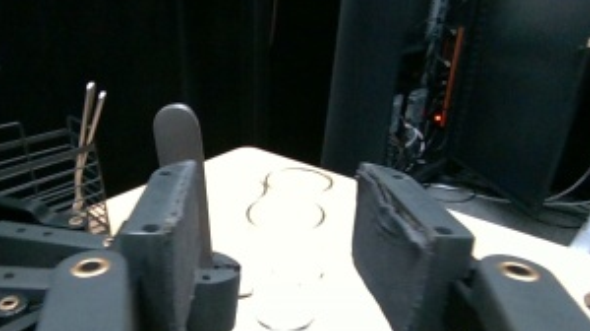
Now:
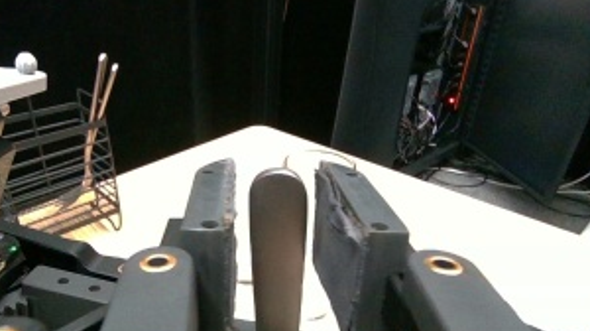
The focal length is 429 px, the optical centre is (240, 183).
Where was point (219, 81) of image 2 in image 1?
[209, 105]
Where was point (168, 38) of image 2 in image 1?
[158, 65]
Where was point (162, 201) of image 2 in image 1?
hidden
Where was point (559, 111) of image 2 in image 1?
[541, 125]
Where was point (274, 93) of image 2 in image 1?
[263, 115]
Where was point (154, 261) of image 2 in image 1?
moved
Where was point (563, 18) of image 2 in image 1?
[538, 37]
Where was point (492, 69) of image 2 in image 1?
[475, 87]
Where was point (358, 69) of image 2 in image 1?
[345, 90]
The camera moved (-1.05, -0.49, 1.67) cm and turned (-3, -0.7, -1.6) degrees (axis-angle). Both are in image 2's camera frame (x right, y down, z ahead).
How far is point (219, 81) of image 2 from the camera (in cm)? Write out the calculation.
Match in image 1: (209, 105)
Lens distortion: small
With the camera's turn undone = (209, 105) rotated by (3, 0.7, 1.6) degrees = (216, 81)
Shift in x = 216 - 219 = -3 px, too small to triangulate
Estimated depth ≈ 155.8 cm
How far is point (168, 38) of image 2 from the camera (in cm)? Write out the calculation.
Match in image 1: (158, 65)
Lens distortion: small
With the camera's turn undone = (158, 65) rotated by (3, 0.7, 1.6) degrees = (166, 39)
Shift in x = 166 - 168 = -2 px, too small to triangulate
Estimated depth ≈ 136.3 cm
